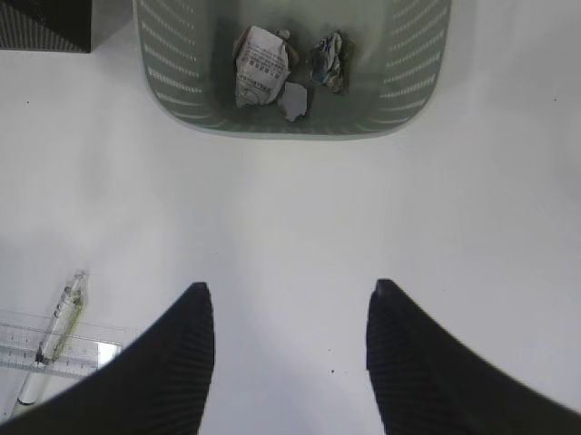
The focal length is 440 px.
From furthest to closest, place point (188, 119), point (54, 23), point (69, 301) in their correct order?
point (69, 301) → point (54, 23) → point (188, 119)

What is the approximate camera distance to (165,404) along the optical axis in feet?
0.26

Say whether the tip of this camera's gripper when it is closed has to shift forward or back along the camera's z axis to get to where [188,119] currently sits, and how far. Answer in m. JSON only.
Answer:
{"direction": "forward", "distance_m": 0.106}

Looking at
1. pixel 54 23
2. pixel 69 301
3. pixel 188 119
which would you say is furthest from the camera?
pixel 69 301

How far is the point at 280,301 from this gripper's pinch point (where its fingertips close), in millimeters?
199

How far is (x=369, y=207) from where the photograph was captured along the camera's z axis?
312mm

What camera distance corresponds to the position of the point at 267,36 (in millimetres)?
280

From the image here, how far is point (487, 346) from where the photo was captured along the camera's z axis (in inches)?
12.45

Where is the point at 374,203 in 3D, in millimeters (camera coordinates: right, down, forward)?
(58, 2, 312)

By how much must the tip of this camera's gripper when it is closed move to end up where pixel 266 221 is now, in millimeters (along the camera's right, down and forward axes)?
(-17, -11, 191)

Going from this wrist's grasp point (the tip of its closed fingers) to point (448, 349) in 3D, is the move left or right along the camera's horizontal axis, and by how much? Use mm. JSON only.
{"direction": "right", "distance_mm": 30}

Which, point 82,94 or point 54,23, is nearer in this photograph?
point 54,23

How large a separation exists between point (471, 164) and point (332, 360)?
168 mm

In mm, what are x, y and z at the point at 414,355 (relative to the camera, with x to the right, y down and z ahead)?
(23, 29, 83)

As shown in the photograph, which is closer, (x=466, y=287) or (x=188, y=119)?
(x=188, y=119)

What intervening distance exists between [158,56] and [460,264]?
0.24 metres

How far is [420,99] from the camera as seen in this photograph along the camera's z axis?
232 mm

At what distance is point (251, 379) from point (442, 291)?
148mm

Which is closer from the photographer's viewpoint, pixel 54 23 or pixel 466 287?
pixel 54 23

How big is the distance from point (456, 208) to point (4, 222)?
31.5cm

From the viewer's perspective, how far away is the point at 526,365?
0.32 metres

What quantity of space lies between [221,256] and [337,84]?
14.1 centimetres

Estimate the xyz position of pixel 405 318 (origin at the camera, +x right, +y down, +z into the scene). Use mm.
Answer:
(24, 25, 94)

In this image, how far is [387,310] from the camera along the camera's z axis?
0.325 feet

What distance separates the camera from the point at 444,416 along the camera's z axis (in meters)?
0.07

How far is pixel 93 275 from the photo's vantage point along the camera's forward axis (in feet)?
1.03

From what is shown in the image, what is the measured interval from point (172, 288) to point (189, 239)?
0.120 ft
